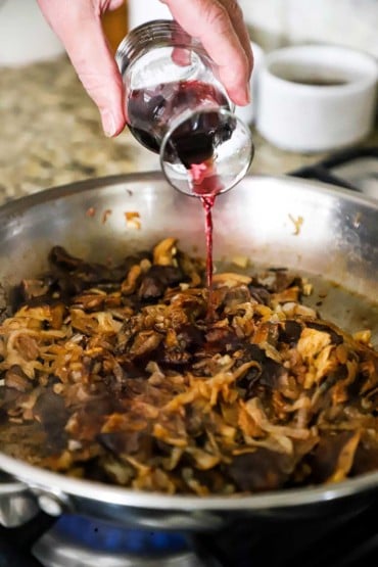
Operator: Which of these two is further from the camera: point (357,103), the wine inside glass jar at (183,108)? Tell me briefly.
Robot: Point (357,103) is further.
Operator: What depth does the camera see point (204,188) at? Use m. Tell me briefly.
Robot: Point (204,188) sits about 0.666 meters away.
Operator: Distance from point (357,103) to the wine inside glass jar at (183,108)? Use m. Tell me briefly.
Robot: Looks like 0.243 meters.
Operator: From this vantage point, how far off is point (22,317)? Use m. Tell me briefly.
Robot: About 0.699 meters from the camera.
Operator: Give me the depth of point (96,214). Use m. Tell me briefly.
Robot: Depth: 0.753 meters.
